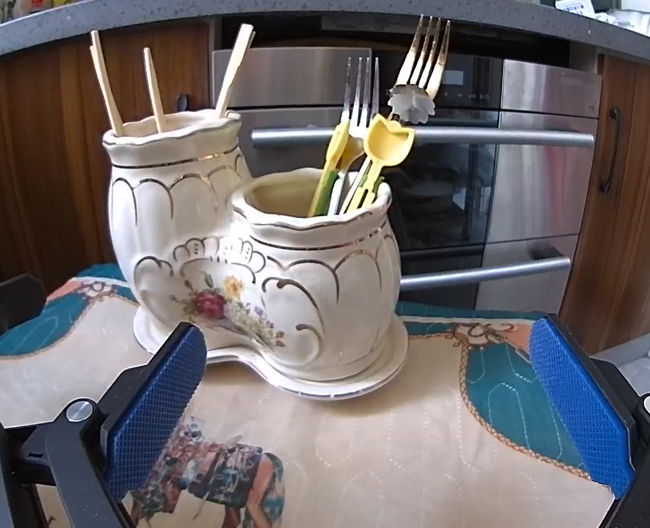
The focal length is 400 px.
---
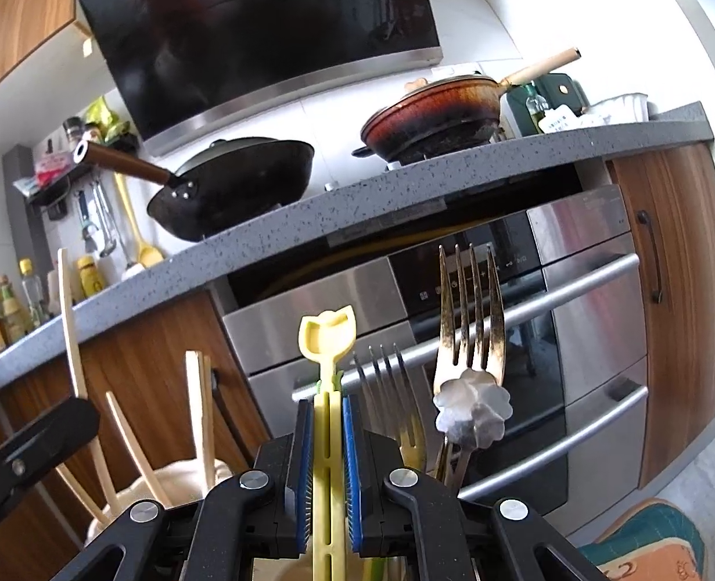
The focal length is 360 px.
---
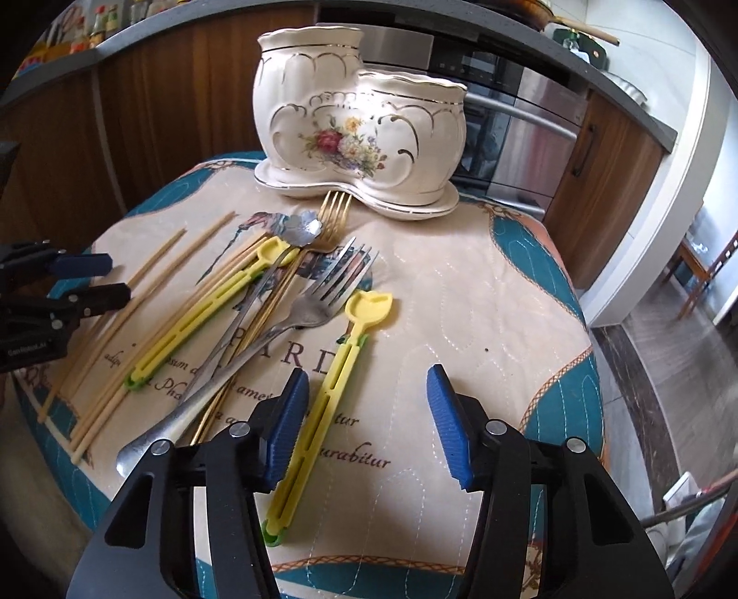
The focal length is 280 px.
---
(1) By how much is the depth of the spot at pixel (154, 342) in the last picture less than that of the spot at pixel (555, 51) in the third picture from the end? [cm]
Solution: 41.9
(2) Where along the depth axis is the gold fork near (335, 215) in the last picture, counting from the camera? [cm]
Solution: 21.2
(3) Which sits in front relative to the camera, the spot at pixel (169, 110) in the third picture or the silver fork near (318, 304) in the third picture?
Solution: silver fork near (318, 304) in the third picture
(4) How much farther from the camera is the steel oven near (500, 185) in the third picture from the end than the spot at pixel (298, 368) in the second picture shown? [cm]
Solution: 15.9
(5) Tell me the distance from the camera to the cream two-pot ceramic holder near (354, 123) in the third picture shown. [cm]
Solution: 16.7
